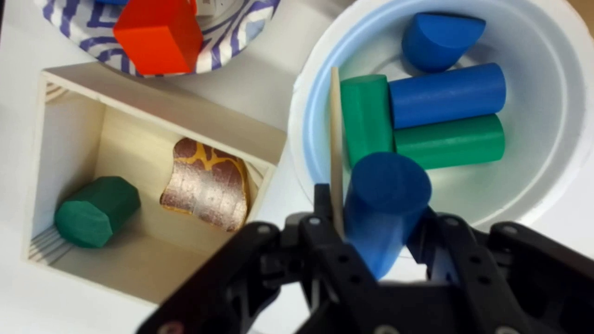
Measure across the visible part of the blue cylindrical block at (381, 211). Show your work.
Actual span: about 3.0 cm
Edge pixels: (347, 191), (412, 230)
Apparent span = sqrt((412 - 347)^2 + (230 - 191)^2) = 76 px
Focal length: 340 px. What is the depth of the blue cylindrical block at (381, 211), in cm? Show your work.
Distance from the camera = focal length * actual span / apparent span = 340 * 3.0 / 76 = 13.4 cm
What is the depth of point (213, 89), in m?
0.240
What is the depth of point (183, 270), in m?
0.265
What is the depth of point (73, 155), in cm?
23.5
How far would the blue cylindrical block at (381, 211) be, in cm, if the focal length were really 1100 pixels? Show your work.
Distance from the camera = focal length * actual span / apparent span = 1100 * 3.0 / 76 = 43.4 cm
